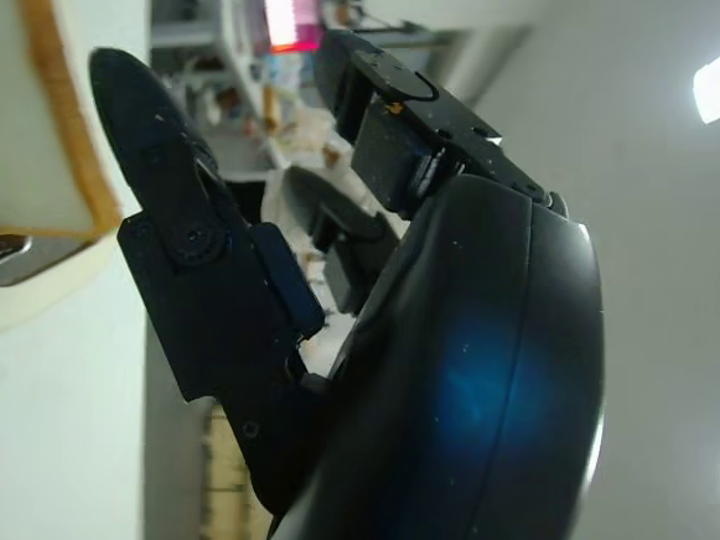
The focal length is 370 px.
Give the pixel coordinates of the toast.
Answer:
(30, 104)

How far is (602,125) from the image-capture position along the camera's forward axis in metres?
1.945

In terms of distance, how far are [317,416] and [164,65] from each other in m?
2.726

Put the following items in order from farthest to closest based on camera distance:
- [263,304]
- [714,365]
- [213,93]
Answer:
[213,93], [714,365], [263,304]

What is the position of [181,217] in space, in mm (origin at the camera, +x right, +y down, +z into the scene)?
(-36, -11, 73)

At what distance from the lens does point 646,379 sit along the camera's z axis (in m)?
1.858

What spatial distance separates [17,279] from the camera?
0.449 ft

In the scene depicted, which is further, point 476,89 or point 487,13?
point 476,89

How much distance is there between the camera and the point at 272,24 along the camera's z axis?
1224mm

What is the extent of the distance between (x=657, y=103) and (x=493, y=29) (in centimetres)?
95.8

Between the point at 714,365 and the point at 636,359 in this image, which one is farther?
the point at 636,359

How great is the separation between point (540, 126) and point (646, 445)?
1764 mm

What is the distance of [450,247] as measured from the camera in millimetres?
63

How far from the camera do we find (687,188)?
5.449ft

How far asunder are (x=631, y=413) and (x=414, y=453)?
2.392m

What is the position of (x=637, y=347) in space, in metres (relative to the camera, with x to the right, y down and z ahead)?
(1.342, 0.374, 1.884)

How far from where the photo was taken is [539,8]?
6.880 feet

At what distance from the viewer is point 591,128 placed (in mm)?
1998
